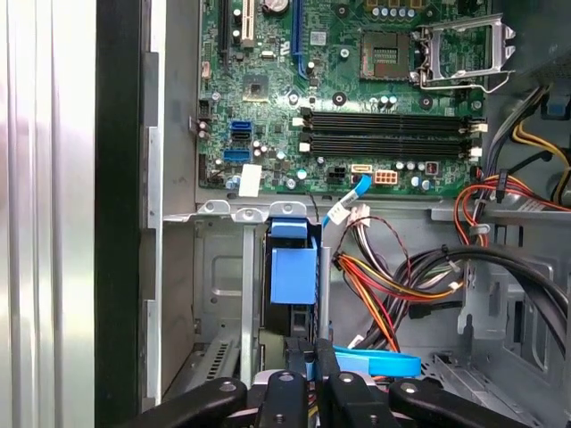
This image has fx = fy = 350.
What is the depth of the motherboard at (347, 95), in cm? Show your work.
Physical size ≈ 24.6 cm
Edges: (200, 92), (483, 99)
Apparent size = √((483 - 200)² + (99 - 92)²) = 283 px
Distance = focal length · physical size / apparent size = 350 · 24.6 / 283 = 30.4 cm
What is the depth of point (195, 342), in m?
0.322
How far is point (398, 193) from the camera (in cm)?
30.9
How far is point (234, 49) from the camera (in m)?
0.302
